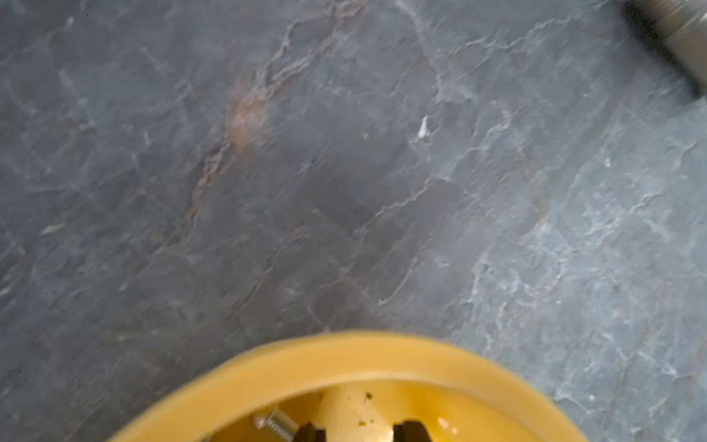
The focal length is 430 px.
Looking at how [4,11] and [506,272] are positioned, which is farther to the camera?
[506,272]

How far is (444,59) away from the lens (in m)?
0.143

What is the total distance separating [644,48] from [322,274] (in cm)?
15.1

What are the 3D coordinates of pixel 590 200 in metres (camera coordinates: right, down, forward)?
(0.085, -0.007, 0.156)

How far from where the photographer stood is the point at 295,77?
12.8 centimetres

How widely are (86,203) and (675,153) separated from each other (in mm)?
204

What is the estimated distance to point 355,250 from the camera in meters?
0.130

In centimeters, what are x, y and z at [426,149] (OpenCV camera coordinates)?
(2.4, -2.2, 13.9)

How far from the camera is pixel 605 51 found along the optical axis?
162mm

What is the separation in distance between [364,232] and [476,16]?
8.1cm

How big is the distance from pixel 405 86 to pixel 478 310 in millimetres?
72

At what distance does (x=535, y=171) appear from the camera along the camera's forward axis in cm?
15.0

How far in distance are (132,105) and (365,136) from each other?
66 millimetres

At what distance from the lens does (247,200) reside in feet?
0.400

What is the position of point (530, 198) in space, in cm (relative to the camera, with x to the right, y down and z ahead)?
(6.1, -0.7, 14.9)

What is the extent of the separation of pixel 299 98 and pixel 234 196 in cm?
3.3

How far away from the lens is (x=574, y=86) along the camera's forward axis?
157 mm

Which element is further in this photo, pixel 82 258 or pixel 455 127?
pixel 455 127

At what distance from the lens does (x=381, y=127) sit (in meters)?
0.135

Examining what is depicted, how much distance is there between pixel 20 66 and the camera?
0.108 metres
